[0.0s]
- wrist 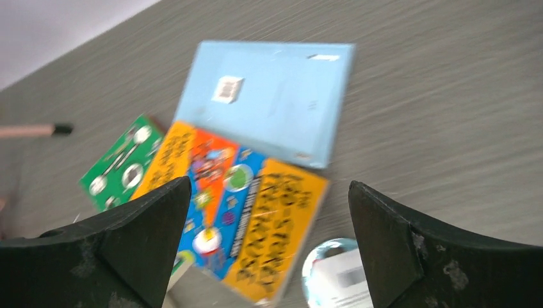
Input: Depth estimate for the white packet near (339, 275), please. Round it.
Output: 0.25 meters.
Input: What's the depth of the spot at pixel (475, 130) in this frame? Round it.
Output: 0.26 meters.
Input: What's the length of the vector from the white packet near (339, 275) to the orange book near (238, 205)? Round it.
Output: 0.12 meters.
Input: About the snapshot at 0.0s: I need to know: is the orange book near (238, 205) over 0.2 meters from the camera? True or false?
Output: True.
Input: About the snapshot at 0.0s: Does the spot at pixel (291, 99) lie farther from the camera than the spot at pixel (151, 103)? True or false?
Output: False.
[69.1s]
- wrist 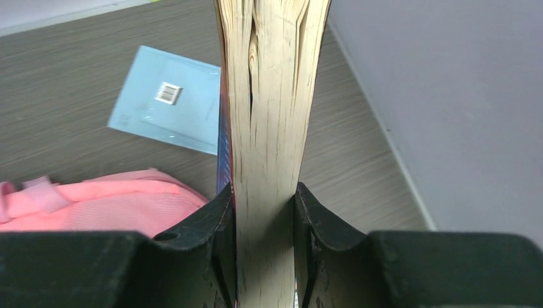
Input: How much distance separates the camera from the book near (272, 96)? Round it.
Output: 0.09 meters.
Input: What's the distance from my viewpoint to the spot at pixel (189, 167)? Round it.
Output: 0.43 meters.
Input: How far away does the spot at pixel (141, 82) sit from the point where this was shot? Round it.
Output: 0.45 meters.
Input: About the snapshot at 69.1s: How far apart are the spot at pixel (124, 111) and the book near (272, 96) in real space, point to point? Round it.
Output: 0.42 meters.
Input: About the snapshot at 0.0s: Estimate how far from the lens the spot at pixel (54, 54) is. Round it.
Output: 0.54 meters.
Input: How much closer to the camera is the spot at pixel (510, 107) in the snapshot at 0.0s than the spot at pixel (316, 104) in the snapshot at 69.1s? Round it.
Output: 0.24 meters.
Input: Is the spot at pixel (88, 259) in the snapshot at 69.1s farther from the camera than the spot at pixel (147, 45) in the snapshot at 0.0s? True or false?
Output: False.
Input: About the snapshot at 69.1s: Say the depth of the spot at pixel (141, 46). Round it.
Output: 0.47 meters.
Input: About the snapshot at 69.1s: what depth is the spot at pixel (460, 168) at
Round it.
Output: 0.41 meters.
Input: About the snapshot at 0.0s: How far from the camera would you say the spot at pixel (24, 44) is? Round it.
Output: 0.51 meters.
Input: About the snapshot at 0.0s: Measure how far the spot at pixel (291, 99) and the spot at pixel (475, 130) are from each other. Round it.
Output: 0.19 meters.
